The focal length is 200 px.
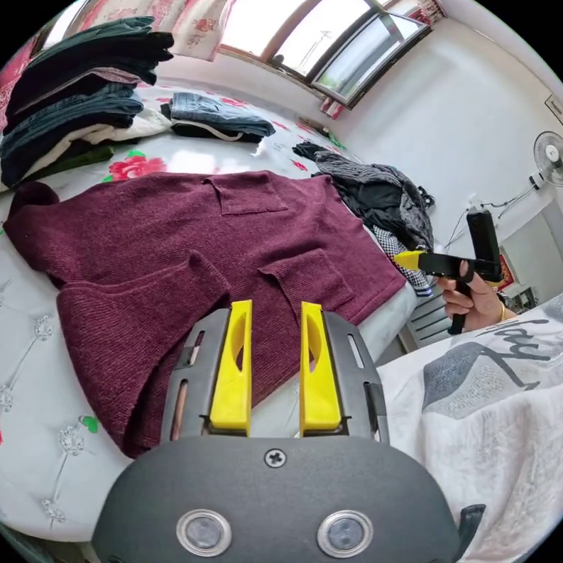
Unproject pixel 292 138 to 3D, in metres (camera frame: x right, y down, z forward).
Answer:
(0.072, -0.903, 1.089)

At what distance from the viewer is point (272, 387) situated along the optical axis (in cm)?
23.5

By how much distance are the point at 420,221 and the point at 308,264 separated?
0.799 m

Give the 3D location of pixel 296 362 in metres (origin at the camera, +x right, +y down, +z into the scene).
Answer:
(0.021, 0.114, 0.267)

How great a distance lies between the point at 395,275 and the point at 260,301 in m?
0.541

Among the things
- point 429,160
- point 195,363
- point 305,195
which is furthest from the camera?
point 429,160

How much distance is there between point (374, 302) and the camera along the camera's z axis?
0.444m

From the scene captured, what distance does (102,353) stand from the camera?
14.8 centimetres

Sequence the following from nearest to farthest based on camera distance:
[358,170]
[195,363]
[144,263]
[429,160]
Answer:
[195,363] < [144,263] < [358,170] < [429,160]

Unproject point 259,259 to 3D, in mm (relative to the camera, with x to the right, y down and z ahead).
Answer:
(-37, -38, 341)

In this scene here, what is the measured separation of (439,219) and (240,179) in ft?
6.126

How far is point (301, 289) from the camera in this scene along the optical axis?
36.0 centimetres

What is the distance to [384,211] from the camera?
32.85 inches

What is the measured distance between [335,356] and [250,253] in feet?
0.937

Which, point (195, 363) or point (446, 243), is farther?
point (446, 243)

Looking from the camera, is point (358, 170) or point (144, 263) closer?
point (144, 263)

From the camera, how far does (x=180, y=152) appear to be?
45.7cm

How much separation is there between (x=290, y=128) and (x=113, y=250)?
5.115ft

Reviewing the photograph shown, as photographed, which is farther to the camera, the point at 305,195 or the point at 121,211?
the point at 305,195

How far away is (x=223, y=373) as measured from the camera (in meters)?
0.073

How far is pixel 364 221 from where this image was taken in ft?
2.539

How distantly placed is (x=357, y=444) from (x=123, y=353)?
22.2cm

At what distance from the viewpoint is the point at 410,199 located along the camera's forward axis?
2.859ft
